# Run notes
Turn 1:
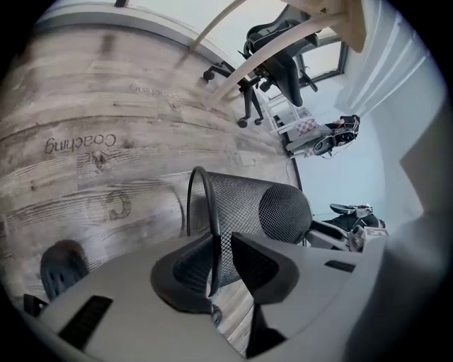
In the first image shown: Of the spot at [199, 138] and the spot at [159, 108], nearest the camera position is the spot at [159, 108].
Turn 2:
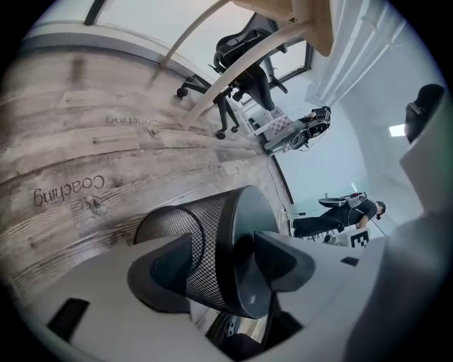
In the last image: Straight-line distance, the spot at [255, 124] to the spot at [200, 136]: 2444 millimetres.
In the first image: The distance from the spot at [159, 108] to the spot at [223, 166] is 346 millimetres.
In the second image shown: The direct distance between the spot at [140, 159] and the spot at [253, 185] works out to 863 millimetres.
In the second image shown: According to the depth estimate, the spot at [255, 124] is 2476 millimetres from the camera.
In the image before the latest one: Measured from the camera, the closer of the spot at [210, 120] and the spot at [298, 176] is the spot at [210, 120].
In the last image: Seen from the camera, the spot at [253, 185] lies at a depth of 952 millimetres.
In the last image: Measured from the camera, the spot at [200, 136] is 575 millimetres away.
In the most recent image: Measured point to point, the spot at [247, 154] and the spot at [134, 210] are 1105 millimetres apart.
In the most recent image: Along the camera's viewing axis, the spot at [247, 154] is 1137 millimetres out.
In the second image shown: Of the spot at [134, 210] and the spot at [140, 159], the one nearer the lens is the spot at [134, 210].
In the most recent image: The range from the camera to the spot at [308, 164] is 2386 millimetres.
